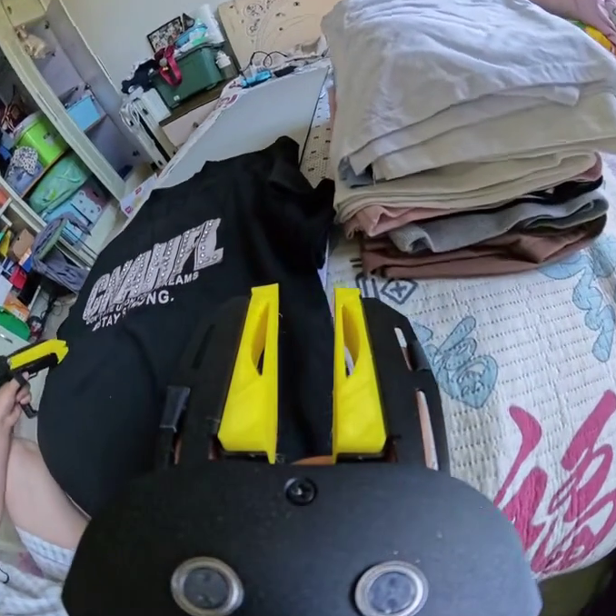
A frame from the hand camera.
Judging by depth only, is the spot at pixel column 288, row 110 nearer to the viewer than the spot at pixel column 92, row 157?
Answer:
Yes.
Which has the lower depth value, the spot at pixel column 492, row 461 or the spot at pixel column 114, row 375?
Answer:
Looking at the spot at pixel column 492, row 461 and the spot at pixel column 114, row 375, the camera sits closer to the spot at pixel column 492, row 461.
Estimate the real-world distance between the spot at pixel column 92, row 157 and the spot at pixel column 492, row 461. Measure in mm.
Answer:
Taking depth into account, the spot at pixel column 92, row 157 and the spot at pixel column 492, row 461 are 3496 mm apart.
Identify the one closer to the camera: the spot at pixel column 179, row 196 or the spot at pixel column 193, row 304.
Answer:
Of the spot at pixel column 179, row 196 and the spot at pixel column 193, row 304, the lower depth value goes to the spot at pixel column 193, row 304.
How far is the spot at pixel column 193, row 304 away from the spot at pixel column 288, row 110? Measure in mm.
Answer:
The straight-line distance between the spot at pixel column 193, row 304 and the spot at pixel column 288, row 110 is 754 mm.
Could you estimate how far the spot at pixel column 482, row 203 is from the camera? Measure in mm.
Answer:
From the lens, the spot at pixel column 482, row 203 is about 248 mm away.
